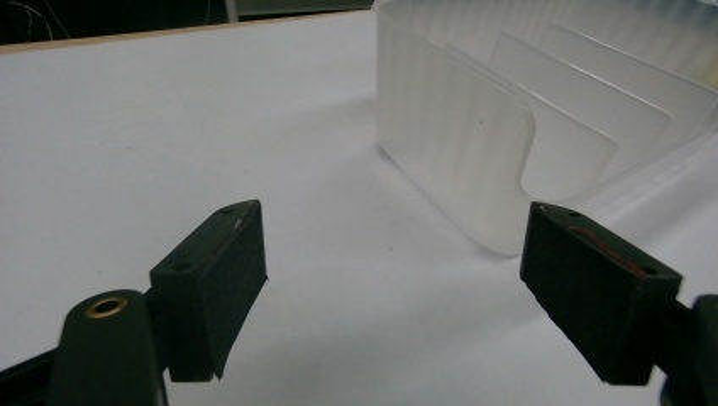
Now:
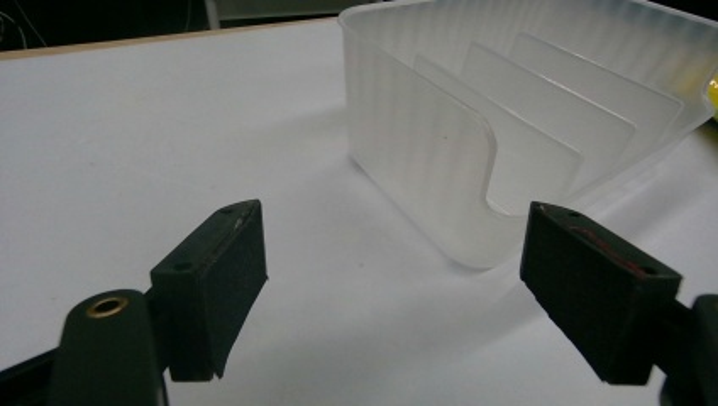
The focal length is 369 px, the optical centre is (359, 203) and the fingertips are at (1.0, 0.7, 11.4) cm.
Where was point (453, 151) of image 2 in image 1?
[488, 136]
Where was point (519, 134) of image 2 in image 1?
[551, 121]
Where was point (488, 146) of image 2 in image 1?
[527, 129]
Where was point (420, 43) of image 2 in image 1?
[451, 31]
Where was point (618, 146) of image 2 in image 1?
[653, 134]
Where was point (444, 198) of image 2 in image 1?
[476, 184]
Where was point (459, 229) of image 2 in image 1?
[490, 214]
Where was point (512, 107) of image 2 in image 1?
[543, 95]
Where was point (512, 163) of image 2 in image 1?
[545, 149]
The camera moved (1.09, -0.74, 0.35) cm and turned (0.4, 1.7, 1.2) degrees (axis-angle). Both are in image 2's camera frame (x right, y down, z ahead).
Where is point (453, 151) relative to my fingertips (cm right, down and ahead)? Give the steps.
In image 1: (488, 136)
Lens distortion: small
With the camera's turn undone = (488, 136) rotated by (-0.4, -1.7, -1.2) degrees = (474, 137)
Shift in x = 474 - 453 = 21 px
Pixels from centre = 474 - 359 = 115 px
Depth = (focal length × move right - pixels from centre × move ahead) / shift = (369 × 1.09 - 115 × 0.35) / 21 = (402.21 - 40.25) / 21 = 361.96 / 21 = 17.2 cm
Right of the camera = (x - centre x) × depth / focal length = (453 - 359) × 17.2 / 369 = 4.4 cm
Down from the camera = (y - centre y) × depth / focal length = (151 - 203) × 17.2 / 369 = -2.4 cm
Offset = (right, down, depth) - fingertips = (4.4, -2.4, 17.2) - (1.0, 0.7, 11.4) = (3.4, -3.1, 5.8) cm
Between the fingers? no
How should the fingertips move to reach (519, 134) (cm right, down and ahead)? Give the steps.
In image 1: (551, 121)
Lens distortion: small, but the shift is too small to rely on once the turn is undone
Estimated depth ≈ 23.3 cm
Right of the camera = (x - centre x) × depth / focal length = (519 - 359) × 23.3 / 369 = 10.1 cm
Down from the camera = (y - centre y) × depth / focal length = (134 - 203) × 23.3 / 369 = -4.4 cm
Offset = (right, down, depth) - fingertips = (10.1, -4.4, 23.3) - (1.0, 0.7, 11.4) = (9.1, -5.1, 11.9) cm
Between the fingers? no
